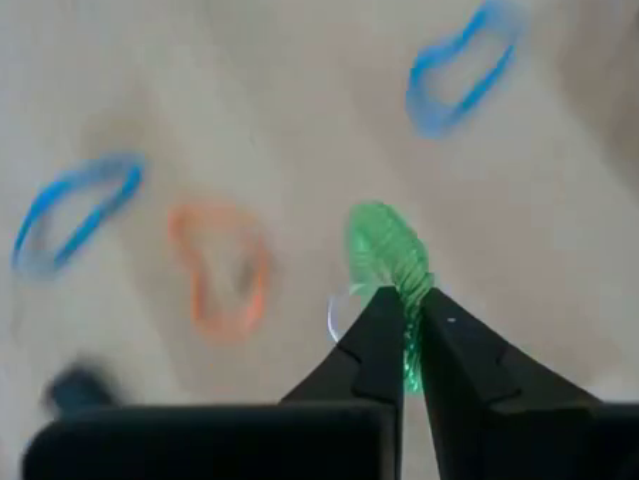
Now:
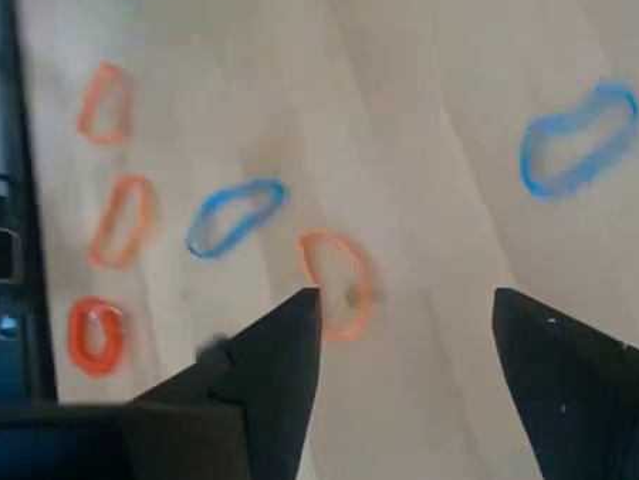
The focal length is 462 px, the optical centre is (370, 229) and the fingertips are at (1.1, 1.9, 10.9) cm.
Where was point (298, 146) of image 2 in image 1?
[153, 115]
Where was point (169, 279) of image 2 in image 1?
out of view
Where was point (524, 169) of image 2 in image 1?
[414, 105]
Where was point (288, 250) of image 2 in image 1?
[156, 238]
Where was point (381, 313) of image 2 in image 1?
[281, 285]
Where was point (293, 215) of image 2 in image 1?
[156, 194]
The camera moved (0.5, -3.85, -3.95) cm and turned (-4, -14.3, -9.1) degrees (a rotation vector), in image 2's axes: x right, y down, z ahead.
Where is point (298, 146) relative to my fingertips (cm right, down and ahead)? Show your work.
In image 1: (153, 115)
Lens distortion: small
Corrected for the turn = (153, 115) rotated by (4, 14.3, 9.1) degrees = (299, 68)
Disparity in y = 68 − 146 = -78 px
Pixels from centre = 68 − 229 = -161 px
Depth = (focal length × move down − pixels from centre × move ahead) ÷ disparity = (462 × (-3.85) − (-161) × (-3.95)) ÷ (-78) = (-1778.7 − 635.95) ÷ (-78) = -2414.65 ÷ (-78) = 31.0 cm
Right of the camera = (x − centre x) × depth ÷ focal length = (298 − 370) × 31.0 ÷ 462 = -4.8 cm
Down from the camera = (y − centre y) × depth ÷ focal length = (146 − 229) × 31.0 ÷ 462 = -5.6 cm
Offset = (right, down, depth) − fingertips = (-4.8, -5.6, 31.0) − (1.1, 1.9, 10.9) = (-5.9, -7.5, 20.1) cm
If I closed now, would that point be between the fingertips? no
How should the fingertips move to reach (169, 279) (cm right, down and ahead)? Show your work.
In image 1: out of view, so can't triangulate
Depth ≈ 31.9 cm
Right of the camera = (x − centre x) × depth ÷ focal length = (169 − 370) × 31.9 ÷ 462 = -13.9 cm
Down from the camera = (y − centre y) × depth ÷ focal length = (279 − 229) × 31.9 ÷ 462 = 3.5 cm
Offset = (right, down, depth) − fingertips = (-13.9, 3.5, 31.9) − (1.1, 1.9, 10.9) = (-15.0, 1.6, 21.0) cm
If I closed now, would that point be between the fingertips? no
